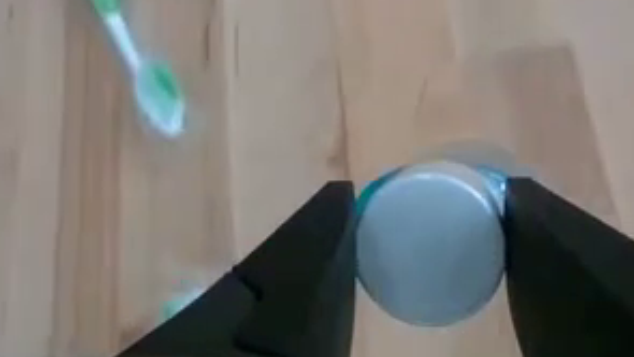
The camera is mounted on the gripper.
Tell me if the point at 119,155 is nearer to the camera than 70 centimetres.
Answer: yep
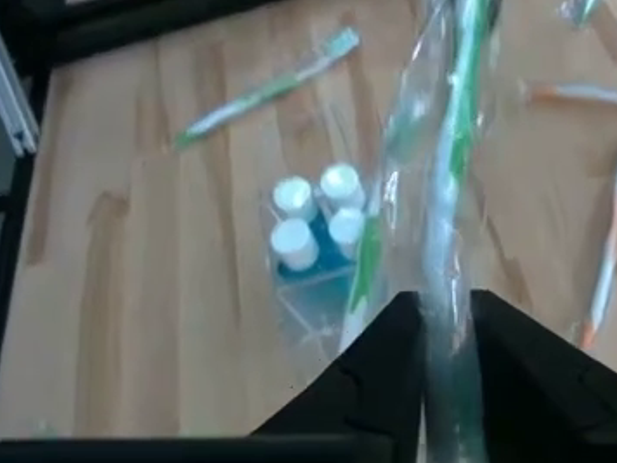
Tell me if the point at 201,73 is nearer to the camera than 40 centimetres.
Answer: nope
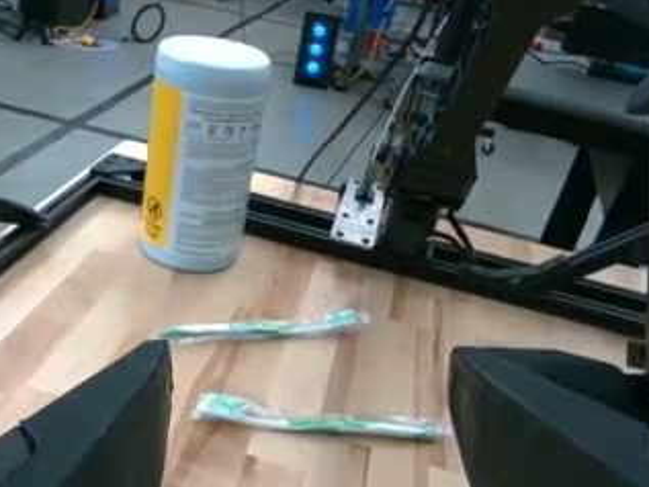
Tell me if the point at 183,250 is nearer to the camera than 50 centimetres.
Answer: nope
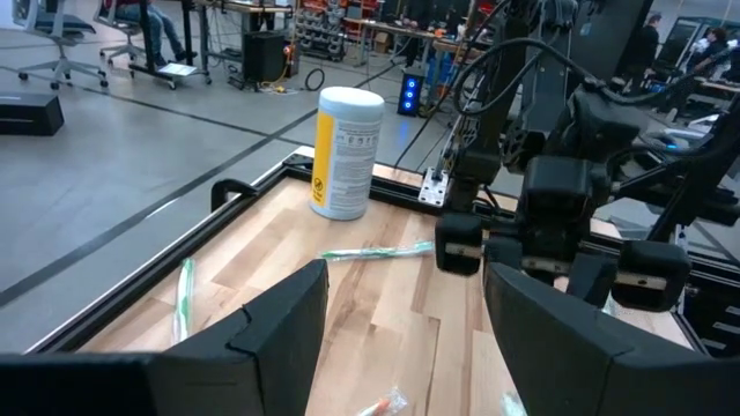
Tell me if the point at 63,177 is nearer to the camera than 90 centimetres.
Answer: nope
